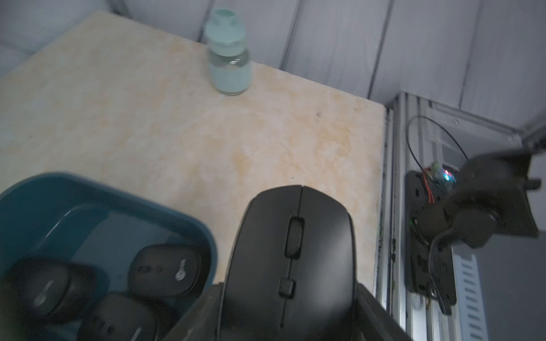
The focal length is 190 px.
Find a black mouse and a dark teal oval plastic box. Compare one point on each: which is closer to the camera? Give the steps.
Black mouse: at (291, 286), depth ~ 7.4 cm
Dark teal oval plastic box: at (67, 218), depth ~ 24.7 cm
Comparison: 7.4 < 24.7
Closer: black mouse
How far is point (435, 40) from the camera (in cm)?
38.6
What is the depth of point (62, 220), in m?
0.24
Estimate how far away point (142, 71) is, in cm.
37.8
